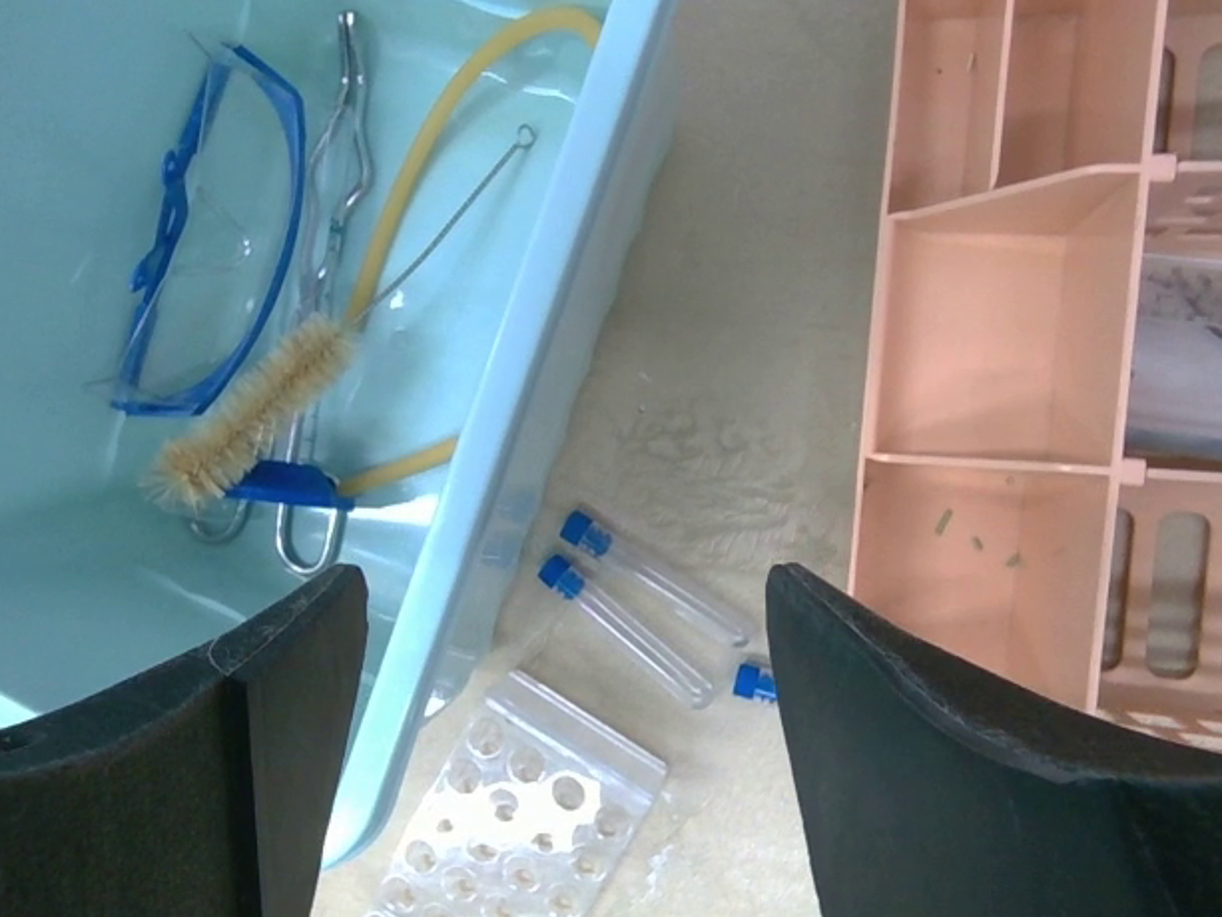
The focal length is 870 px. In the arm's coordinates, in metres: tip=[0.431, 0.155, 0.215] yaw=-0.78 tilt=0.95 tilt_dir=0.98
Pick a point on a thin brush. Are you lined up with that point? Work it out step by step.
Thin brush: pixel (208, 457)
Spot straight below the gripper: (701, 547)
Gap right in the image ≈ -0.177 m
Gap up in the image ≈ 0.035 m
Image right, in the arm's axes = (cos(yaw), sin(yaw)) = (cos(-0.78), sin(-0.78)) = (0.711, -0.703)
Image up, in the arm's axes = (-sin(yaw), cos(yaw)) = (0.703, 0.711)
Move = gap right × image right + gap up × image up = -0.177 × (0.711, -0.703) + 0.035 × (0.703, 0.711) = (-0.101, 0.149) m
New position = tip + move = (0.431, 0.155) + (-0.101, 0.149) = (0.330, 0.304) m
Length of the move = √((-0.101)² + 0.149²) = 0.180 m
Lined up (within 0.02 m)? 0.180 ≥ 0.02, so no
